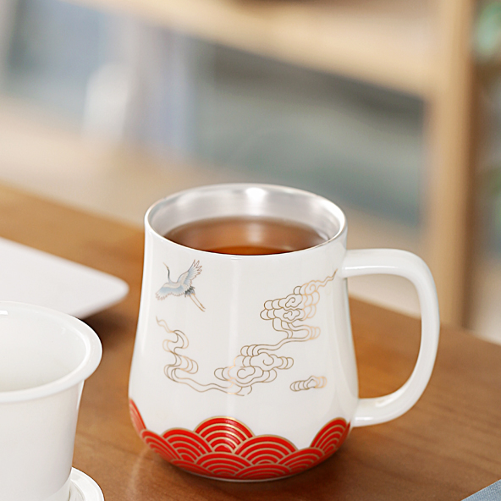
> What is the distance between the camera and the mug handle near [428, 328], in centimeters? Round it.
63 cm
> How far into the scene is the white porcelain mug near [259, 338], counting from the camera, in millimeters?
612 mm
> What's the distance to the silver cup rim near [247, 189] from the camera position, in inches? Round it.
26 in
